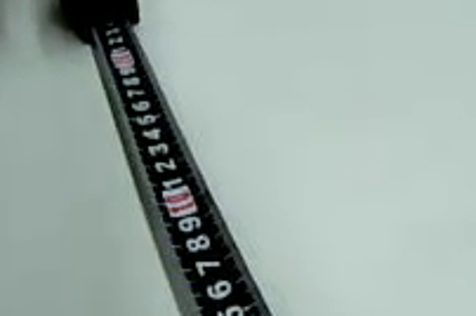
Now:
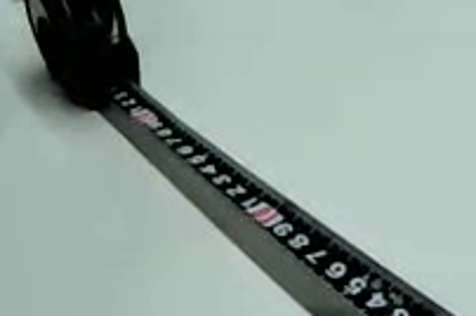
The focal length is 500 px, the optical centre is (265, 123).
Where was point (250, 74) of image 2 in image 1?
[258, 19]
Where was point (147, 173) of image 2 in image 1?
[107, 125]
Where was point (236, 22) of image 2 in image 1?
out of view
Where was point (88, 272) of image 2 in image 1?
[19, 220]
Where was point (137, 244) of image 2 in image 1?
[69, 200]
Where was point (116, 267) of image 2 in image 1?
[42, 221]
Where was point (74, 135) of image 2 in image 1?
[62, 68]
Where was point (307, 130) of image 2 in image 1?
[287, 100]
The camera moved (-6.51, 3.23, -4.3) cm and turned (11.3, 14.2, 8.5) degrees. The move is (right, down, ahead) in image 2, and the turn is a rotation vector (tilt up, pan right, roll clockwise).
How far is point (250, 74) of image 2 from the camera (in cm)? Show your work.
Same point in image 1: (258, 19)
Lens distortion: small
Corrected for the turn = (258, 19) rotated by (-11.3, -14.2, -8.5) degrees = (124, 129)
Parallax in x = 124 - 250 = -126 px
Pixels from centre = 124 - 265 = -141 px
Depth = (focal length * move right - pixels from centre * move ahead) / parallax = (500 * (-6.51) - (-141) * (-4.3)) / (-126) = (-3255 - 606.3) / (-126) = -3861.3 / (-126) = 30.6 cm
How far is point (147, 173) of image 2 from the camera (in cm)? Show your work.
Same point in image 1: (107, 125)
Lens distortion: too large to triangulate
Estimated depth: about 23.9 cm
